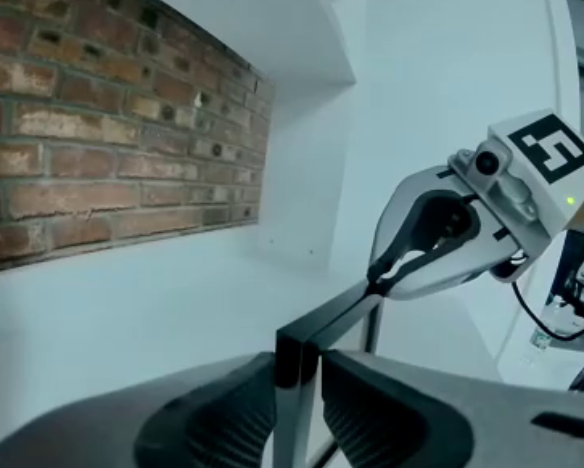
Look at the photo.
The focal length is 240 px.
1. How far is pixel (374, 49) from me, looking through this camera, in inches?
21.5
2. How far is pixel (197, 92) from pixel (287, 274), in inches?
19.2
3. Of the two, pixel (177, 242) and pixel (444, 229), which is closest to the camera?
pixel (444, 229)
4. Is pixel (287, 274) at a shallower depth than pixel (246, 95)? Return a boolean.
true
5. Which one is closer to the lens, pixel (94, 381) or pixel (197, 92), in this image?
pixel (94, 381)
